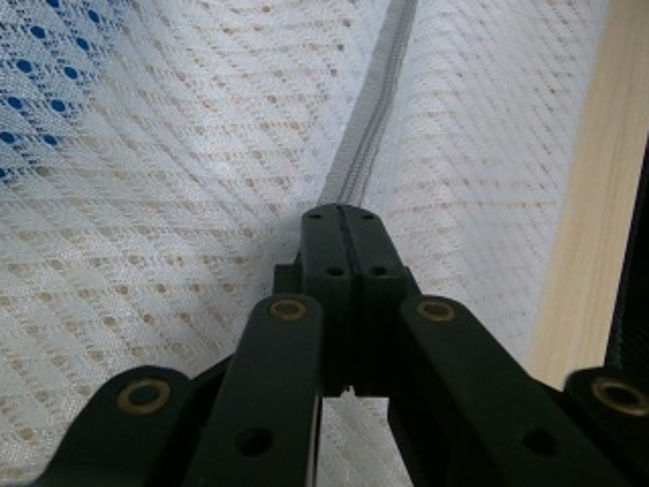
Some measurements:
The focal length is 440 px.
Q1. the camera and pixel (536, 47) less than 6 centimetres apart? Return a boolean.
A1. false

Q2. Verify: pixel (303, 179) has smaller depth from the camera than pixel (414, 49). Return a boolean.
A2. true

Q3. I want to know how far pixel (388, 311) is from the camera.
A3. Close to 7.7 centimetres.

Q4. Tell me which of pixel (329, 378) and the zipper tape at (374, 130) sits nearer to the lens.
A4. Pixel (329, 378) is nearer the lens.

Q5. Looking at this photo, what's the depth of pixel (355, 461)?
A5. That's 10.1 centimetres.

